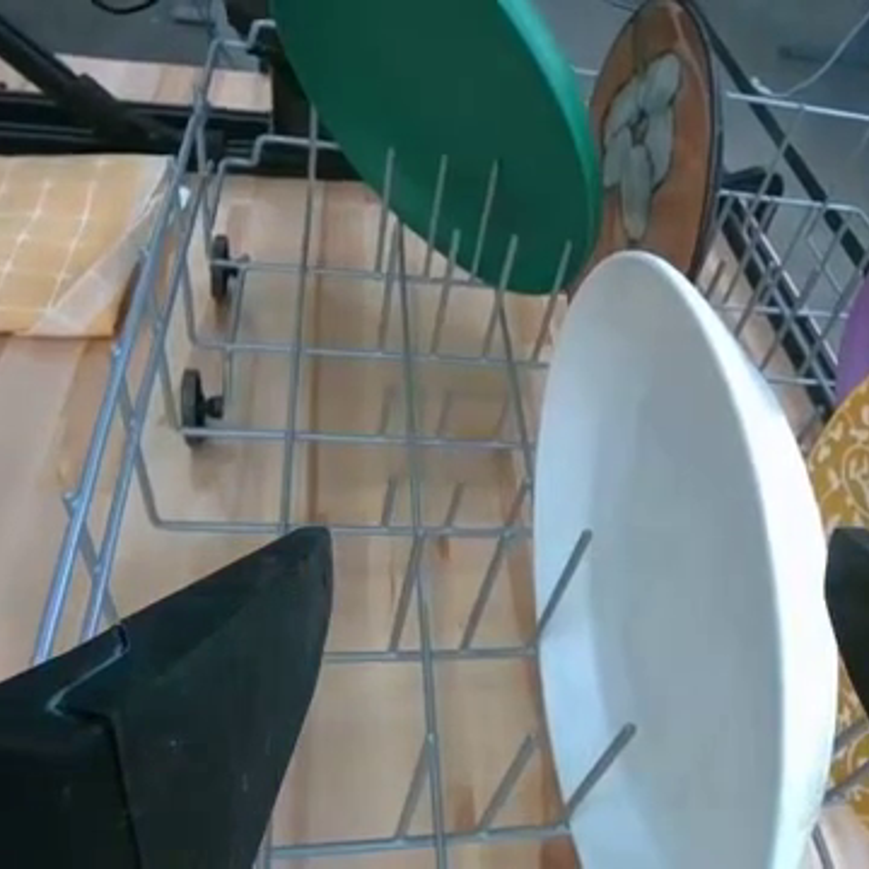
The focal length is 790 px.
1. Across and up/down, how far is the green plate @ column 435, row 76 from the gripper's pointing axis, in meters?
0.065 to the left, then 0.086 up
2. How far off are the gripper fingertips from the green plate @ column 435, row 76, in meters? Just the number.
0.385
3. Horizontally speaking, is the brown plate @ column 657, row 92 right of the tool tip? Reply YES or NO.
YES
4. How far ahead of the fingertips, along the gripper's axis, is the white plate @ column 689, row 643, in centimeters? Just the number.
10.4
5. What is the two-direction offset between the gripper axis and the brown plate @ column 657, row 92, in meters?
0.059 to the right, then 0.078 up
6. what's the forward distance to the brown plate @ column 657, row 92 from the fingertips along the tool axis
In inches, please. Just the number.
15.4
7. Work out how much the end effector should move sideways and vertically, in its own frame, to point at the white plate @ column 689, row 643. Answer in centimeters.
3.6 to the right, then 8.8 down
